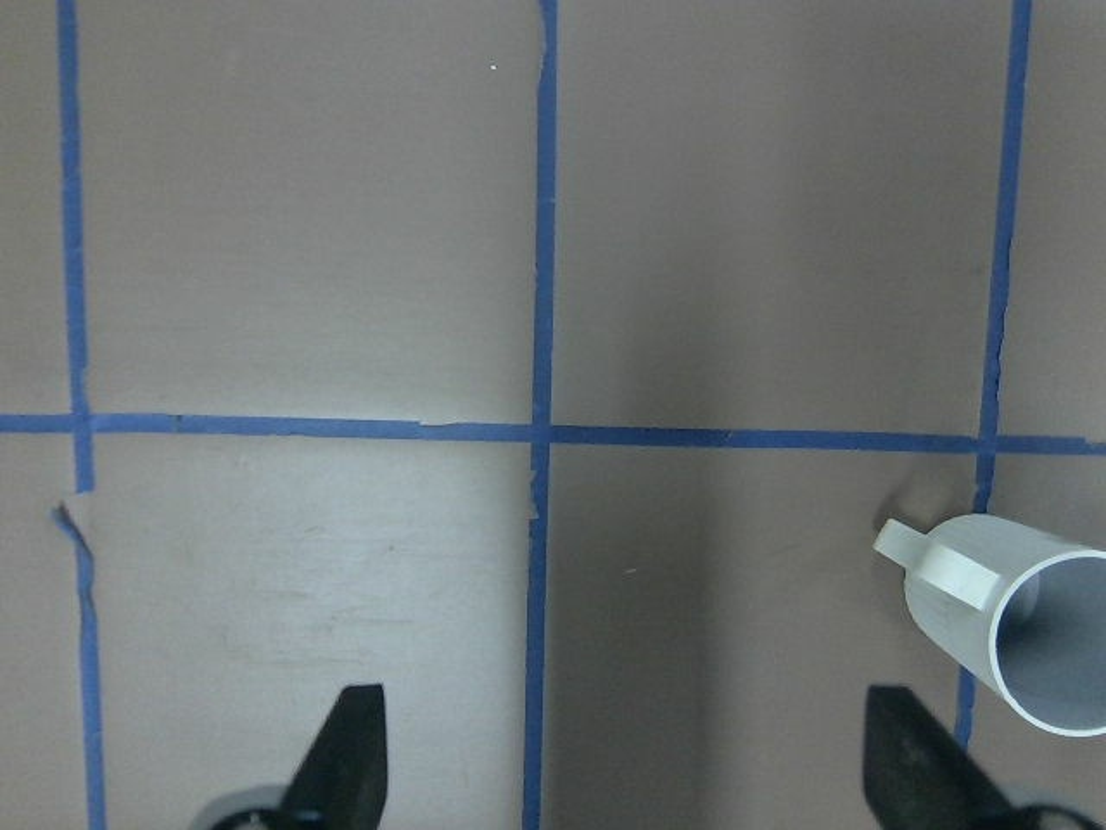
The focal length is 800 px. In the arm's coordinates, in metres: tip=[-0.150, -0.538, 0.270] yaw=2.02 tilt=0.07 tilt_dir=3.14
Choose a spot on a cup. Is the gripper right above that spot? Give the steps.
Cup: pixel (1023, 649)
Where the gripper would land: (569, 501)
Offset right in the picture ≈ 0.238 m
Offset up in the picture ≈ -0.080 m
Picture right, in the arm's axes = (cos(yaw), sin(yaw)) = (cos(2.02), sin(2.02)) = (-0.434, 0.901)
Picture up, in the arm's axes = (-sin(yaw), cos(yaw)) = (-0.901, -0.434)
Move = offset right · picture right + offset up · picture up = 0.238 · (-0.434, 0.901) + (-0.080) · (-0.901, -0.434) = (-0.031, 0.249) m
Target = tip + move = (-0.150, -0.538) + (-0.031, 0.249) = (-0.181, -0.289) m
Length of the move = √((-0.031)² + 0.249²) = 0.251 m
Lined up (within 0.02 m)? 0.251 ≥ 0.02, so no
